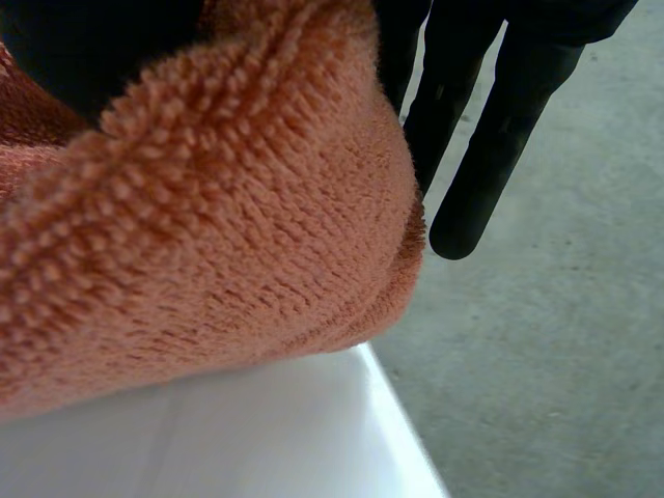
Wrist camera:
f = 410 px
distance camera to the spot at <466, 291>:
54.0 centimeters
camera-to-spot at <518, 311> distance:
56.0 centimeters
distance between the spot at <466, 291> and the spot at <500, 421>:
22.3 centimeters
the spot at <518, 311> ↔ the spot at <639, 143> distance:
26.7 centimeters
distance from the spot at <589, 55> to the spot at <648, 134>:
13.6 centimeters
